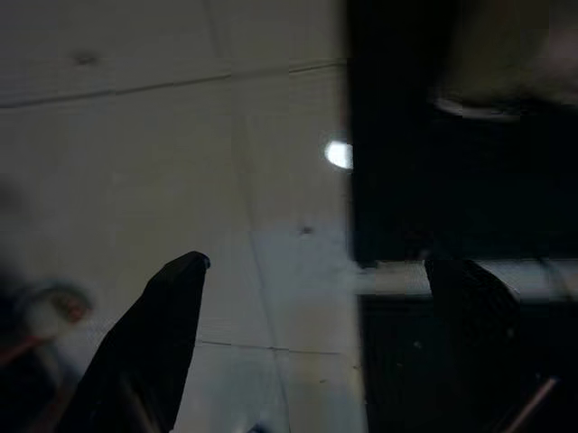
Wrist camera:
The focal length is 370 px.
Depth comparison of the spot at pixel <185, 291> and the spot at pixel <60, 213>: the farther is the spot at pixel <60, 213>.
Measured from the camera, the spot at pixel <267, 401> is 33.5 inches away.
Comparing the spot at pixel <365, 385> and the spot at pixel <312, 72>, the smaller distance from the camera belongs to the spot at pixel <312, 72>.
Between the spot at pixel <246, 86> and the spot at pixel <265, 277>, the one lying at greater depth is the spot at pixel <265, 277>.
